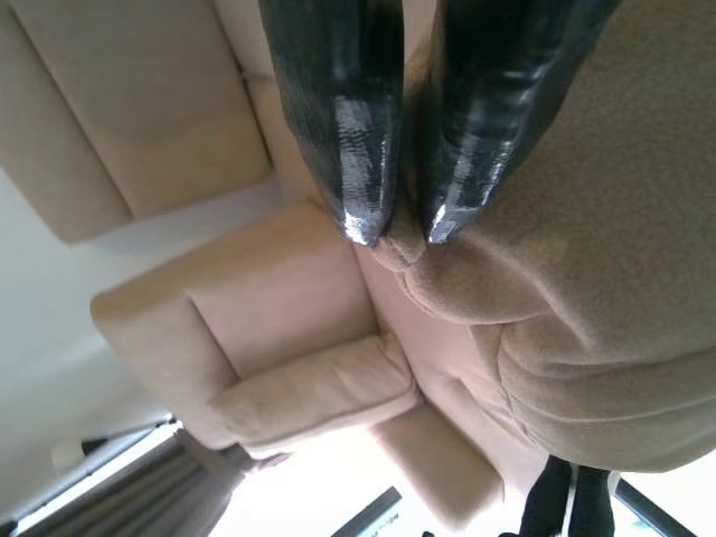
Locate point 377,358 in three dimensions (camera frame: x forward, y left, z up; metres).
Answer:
(1.048, -0.046, -0.197)

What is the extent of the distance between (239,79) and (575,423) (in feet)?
3.501

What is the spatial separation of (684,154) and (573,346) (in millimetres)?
55

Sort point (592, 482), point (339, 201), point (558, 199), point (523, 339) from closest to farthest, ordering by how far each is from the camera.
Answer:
1. point (339, 201)
2. point (558, 199)
3. point (523, 339)
4. point (592, 482)

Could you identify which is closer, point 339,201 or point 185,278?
point 339,201

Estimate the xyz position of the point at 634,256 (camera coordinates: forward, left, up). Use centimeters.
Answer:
(10.3, -6.4, 0.4)

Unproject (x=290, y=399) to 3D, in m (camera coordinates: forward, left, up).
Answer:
(1.058, 0.160, -0.297)

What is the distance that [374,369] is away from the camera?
3.446 feet

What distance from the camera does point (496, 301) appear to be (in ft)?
0.395

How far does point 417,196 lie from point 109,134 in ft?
3.684

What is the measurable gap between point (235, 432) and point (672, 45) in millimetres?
1137

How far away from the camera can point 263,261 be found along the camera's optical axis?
94.9 centimetres

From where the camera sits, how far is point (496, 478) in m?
1.020

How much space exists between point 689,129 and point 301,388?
3.387 ft

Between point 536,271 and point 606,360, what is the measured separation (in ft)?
0.127

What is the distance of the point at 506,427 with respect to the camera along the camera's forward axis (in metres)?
0.900

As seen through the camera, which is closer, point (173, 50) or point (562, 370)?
point (562, 370)

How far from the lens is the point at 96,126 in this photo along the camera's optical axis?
0.986 m

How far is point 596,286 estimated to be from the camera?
0.348 feet

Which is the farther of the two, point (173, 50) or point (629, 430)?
point (173, 50)

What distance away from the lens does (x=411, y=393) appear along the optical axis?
1102 millimetres

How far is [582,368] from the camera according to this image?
0.134 m

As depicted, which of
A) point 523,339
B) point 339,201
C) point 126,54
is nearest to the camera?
point 339,201
